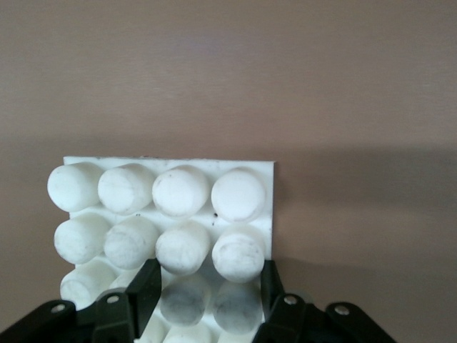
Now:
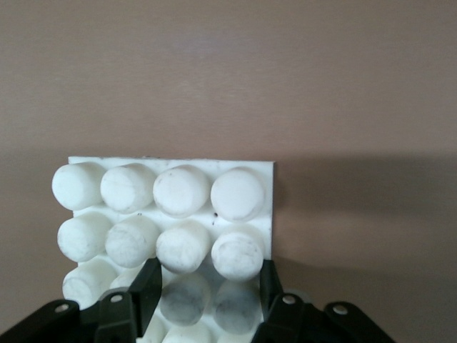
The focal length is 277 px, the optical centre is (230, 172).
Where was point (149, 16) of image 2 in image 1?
out of view
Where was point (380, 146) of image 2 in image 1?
[14, 164]
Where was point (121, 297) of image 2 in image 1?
on the gripper
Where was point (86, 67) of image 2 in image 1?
out of view
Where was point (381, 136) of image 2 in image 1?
[13, 156]
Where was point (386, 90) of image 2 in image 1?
[10, 121]
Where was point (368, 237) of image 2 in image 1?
[19, 233]
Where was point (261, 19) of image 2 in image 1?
out of view
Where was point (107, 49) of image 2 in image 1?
out of view
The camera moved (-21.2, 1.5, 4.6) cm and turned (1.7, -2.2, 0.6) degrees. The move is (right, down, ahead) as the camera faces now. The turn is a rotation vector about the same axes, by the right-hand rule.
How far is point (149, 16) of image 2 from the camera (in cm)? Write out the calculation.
Same point in image 1: out of view, so can't triangulate
Estimated depth ≈ 15.5 cm
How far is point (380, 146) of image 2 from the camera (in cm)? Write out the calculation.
Same point in image 1: (14, 164)
Lens distortion: small
With the camera's turn undone = (14, 164) rotated by (-1.7, 2.2, -0.6) degrees = (31, 174)
Shift in x = 31 - 380 = -349 px
Pixels from centre = 31 - 230 = -199 px
Depth = (focal length · move right - pixels from centre · move ahead) / shift = (277 · (-21.2) - (-199) · 4.6) / (-349) = (-5872.4 - (-915.4)) / (-349) = -4957 / (-349) = 14.2 cm
